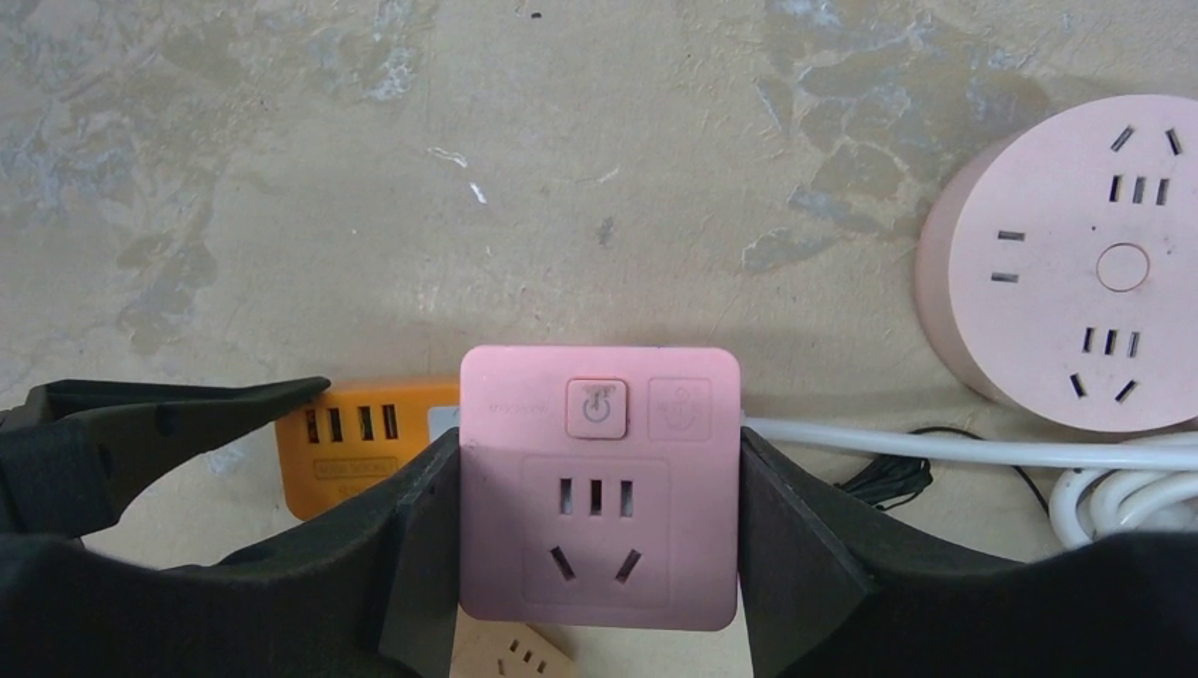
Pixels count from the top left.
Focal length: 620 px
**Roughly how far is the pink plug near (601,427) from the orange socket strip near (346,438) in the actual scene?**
Roughly 134 mm.

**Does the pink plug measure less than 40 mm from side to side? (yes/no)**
No.

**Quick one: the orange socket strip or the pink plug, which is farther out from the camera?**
The orange socket strip.

